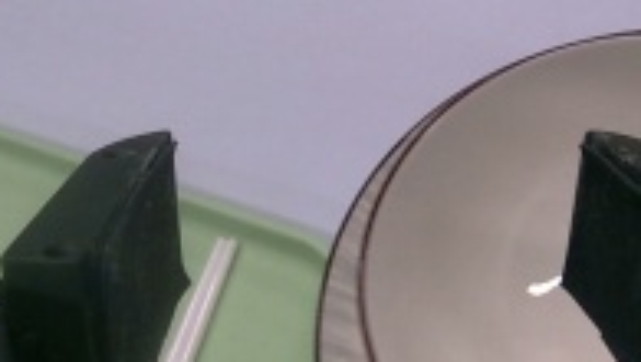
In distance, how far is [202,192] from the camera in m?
0.286

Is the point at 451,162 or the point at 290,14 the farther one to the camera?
the point at 290,14

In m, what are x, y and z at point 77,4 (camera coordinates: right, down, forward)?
(-0.132, -0.096, 0.396)

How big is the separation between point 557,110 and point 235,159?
0.486 feet

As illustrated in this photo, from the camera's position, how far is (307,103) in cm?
29.5

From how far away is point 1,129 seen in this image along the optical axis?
33.8 centimetres

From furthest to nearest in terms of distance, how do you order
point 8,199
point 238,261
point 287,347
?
point 8,199, point 238,261, point 287,347

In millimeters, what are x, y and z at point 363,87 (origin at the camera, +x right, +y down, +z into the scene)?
(17, -37, 290)

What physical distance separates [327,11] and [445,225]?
0.174 m

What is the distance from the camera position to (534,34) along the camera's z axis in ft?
0.907

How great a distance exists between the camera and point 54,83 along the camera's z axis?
1.186 feet

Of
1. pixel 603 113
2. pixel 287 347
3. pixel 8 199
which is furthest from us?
pixel 8 199

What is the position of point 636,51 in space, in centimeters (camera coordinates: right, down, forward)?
(7.3, -3.0, 16.5)

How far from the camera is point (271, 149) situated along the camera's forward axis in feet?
0.943

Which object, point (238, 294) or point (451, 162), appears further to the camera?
point (238, 294)

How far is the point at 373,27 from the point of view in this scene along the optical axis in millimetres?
308

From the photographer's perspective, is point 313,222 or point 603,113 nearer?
point 603,113

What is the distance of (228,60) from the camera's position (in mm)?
327

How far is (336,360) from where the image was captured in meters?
0.194

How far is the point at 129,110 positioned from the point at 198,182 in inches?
2.52

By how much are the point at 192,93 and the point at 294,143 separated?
6.4 centimetres

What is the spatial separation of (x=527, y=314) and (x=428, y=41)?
0.147 metres

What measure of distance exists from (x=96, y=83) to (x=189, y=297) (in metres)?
0.144
